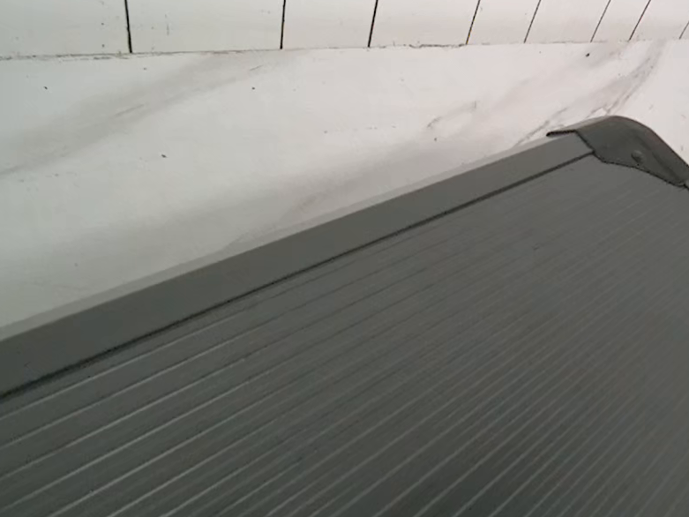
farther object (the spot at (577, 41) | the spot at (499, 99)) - The spot at (577, 41).
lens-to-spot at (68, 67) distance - 0.32 m.
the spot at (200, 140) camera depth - 0.31 m.
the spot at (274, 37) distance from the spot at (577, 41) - 0.25 m.
